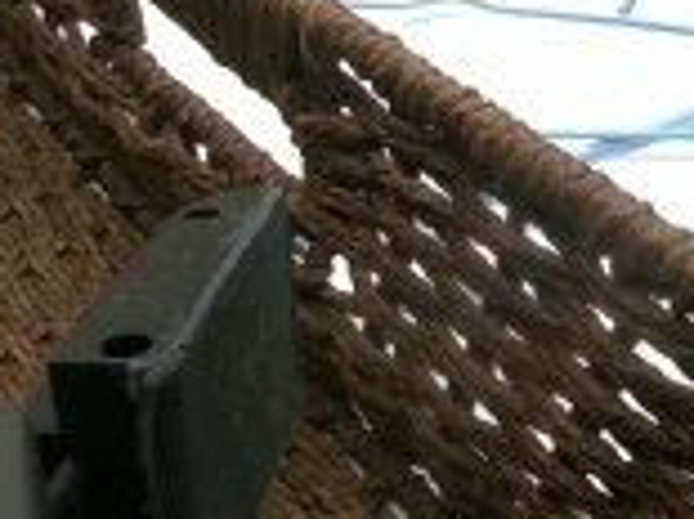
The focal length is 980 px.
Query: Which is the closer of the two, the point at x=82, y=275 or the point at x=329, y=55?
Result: It's the point at x=329, y=55.
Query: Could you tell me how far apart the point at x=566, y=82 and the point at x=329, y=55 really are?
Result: Close to 19.8 cm.
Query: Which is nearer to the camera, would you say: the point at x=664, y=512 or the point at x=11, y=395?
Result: The point at x=664, y=512 is nearer the lens.
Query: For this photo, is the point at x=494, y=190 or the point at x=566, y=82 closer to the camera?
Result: The point at x=494, y=190, by the look of it.
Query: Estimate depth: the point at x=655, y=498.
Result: Roughly 15.2 cm from the viewpoint.
